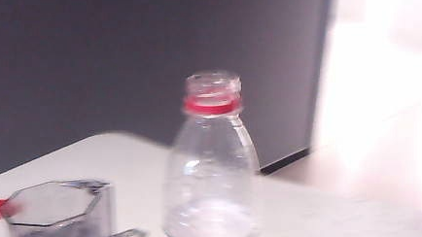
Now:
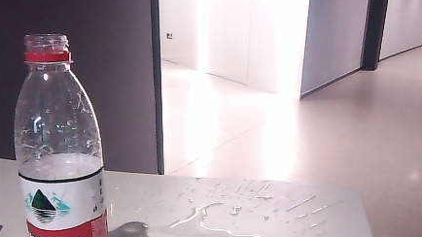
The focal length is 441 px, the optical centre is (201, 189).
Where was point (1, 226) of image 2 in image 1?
[146, 234]
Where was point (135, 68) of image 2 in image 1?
[300, 35]
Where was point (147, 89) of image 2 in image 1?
[309, 58]
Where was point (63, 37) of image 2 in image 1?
[231, 83]
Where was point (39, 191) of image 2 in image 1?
out of view
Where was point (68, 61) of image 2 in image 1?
[233, 112]
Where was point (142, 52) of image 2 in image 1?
[309, 18]
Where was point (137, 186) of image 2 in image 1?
[288, 203]
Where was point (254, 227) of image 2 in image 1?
out of view
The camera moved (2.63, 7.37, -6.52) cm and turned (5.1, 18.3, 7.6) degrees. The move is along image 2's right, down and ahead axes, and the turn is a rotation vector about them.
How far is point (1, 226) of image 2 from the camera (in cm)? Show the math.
Match in image 1: (146, 234)
Lens distortion: small
Without the rotation = (146, 234) rotated by (-5.1, -18.3, -7.6) degrees = (0, 299)
Parallax in y = 299 - 226 = 73 px
Pixels from centre = 299 - 189 = 110 px
Depth = (focal length * move down - pixels from centre * move ahead) / parallax = (441 * 7.37 - 110 * (-6.52)) / 73 = (3250.17 - (-717.2)) / 73 = 3967.37 / 73 = 54.3 cm
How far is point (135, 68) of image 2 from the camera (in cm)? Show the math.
Match in image 1: (300, 35)
Lens distortion: small
Without the rotation = (300, 35) rotated by (-5.1, -18.3, -7.6) degrees = (139, 78)
Parallax in y = 78 - 68 = 10 px
Pixels from centre = 78 - 189 = -111 px
Depth = (focal length * move down - pixels from centre * move ahead) / parallax = (441 * 7.37 - (-111) * (-6.52)) / 10 = (3250.17 - 723.72) / 10 = 2526.45 / 10 = 252.6 cm
